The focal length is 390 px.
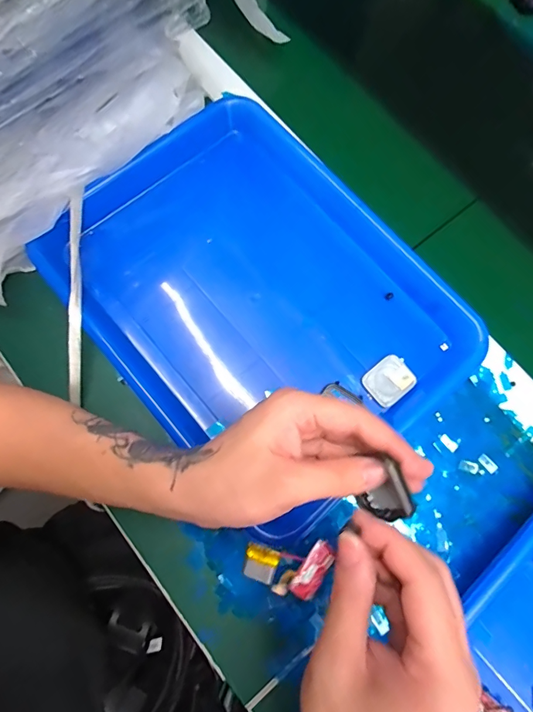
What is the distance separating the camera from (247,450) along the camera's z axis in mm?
214

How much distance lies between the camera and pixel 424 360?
34.0cm

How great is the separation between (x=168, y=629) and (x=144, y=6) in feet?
1.678

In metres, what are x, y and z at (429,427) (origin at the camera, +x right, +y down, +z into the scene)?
(0.136, 0.059, 0.327)

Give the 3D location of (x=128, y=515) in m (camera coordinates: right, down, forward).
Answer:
(-0.107, 0.123, 0.303)

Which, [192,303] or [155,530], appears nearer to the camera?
[155,530]

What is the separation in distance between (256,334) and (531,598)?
290mm

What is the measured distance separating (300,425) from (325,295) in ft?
0.547

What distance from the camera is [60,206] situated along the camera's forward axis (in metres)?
0.324

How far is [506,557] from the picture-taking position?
10.97 inches

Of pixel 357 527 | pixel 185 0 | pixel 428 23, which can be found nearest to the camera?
pixel 357 527

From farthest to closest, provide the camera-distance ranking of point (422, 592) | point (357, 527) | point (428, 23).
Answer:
point (428, 23) → point (357, 527) → point (422, 592)

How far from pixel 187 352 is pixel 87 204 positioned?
0.516ft

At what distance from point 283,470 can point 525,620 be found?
0.238 meters

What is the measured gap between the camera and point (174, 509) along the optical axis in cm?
22.0

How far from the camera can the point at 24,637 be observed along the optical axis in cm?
27.6

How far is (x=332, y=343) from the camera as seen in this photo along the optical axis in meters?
0.341

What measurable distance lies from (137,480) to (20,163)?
9.70 inches

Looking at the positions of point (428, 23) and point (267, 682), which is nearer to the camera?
point (267, 682)

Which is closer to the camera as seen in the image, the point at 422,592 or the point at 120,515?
the point at 422,592

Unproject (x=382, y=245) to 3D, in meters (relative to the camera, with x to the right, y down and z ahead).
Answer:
(0.103, -0.097, 0.346)

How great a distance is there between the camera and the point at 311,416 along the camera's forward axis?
0.723ft

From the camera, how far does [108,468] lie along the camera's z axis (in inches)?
9.29
